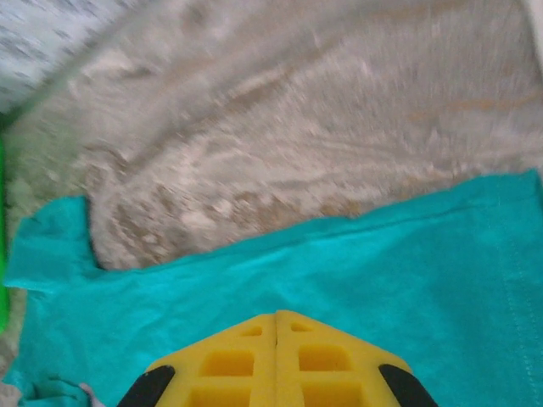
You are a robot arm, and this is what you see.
From the wrist camera view, how far is the teal cloth at (433, 277) from the fingertips? In cm, please. -> 10.9 cm
